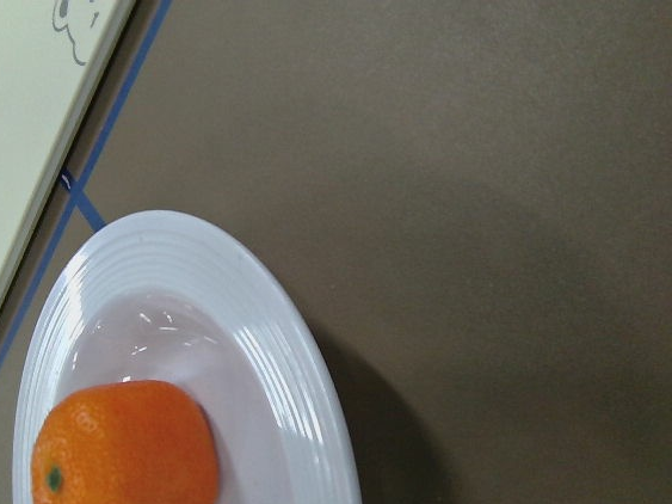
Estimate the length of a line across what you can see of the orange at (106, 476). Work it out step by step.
Real size ≈ 6.2 cm
Opposite edges: (32, 491), (215, 455)
Size in pixels = √((215 − 32)² + (491 − 455)²) = 187 px
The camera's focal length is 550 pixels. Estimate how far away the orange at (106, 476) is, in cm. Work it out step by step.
Distance = focal length × real size / size in pixels = 550 × 6.2 / 187 = 18.2 cm
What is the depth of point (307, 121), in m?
0.227
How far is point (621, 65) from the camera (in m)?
0.154
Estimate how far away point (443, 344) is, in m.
0.178
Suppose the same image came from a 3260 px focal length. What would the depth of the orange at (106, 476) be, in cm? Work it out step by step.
Distance = focal length × real size / size in pixels = 3260 × 6.2 / 187 = 108.1 cm
